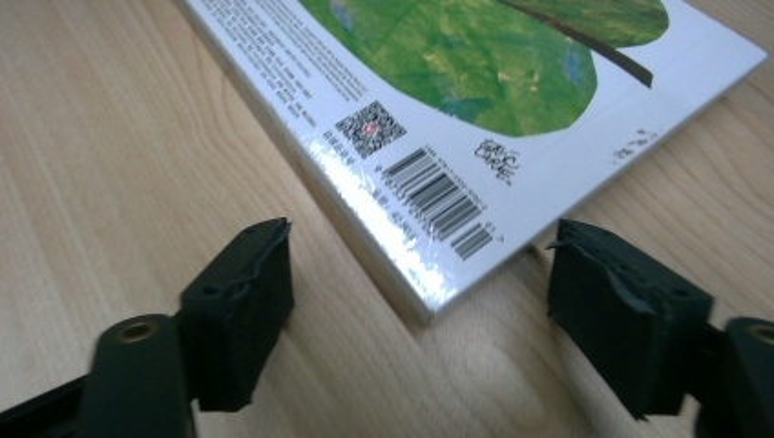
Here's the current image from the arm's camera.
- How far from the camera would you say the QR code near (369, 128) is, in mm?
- about 113 mm
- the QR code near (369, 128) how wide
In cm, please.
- about 1.4 cm
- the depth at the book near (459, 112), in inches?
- about 4.5 in
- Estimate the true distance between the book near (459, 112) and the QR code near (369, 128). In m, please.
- about 0.026 m
